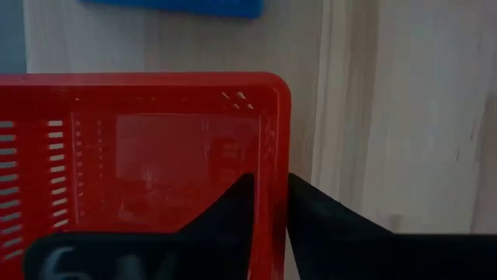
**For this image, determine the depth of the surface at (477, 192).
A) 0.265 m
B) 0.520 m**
A) 0.265 m

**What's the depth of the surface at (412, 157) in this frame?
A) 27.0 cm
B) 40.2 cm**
A) 27.0 cm

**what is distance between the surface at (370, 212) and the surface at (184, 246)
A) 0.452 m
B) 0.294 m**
B) 0.294 m

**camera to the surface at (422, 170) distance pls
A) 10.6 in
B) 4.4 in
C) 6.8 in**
A) 10.6 in

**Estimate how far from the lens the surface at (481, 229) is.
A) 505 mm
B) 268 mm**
B) 268 mm

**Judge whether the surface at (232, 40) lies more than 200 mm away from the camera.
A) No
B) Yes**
B) Yes

